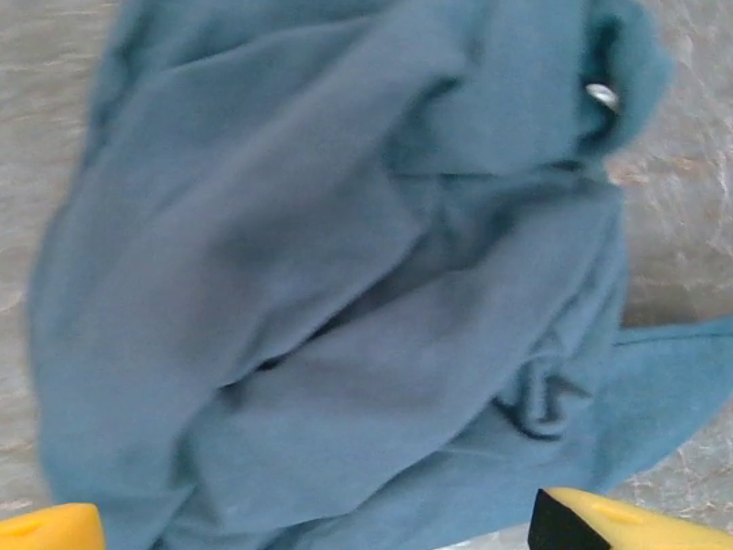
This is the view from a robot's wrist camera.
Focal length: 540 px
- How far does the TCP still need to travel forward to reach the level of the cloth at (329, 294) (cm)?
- ~10.2 centimetres
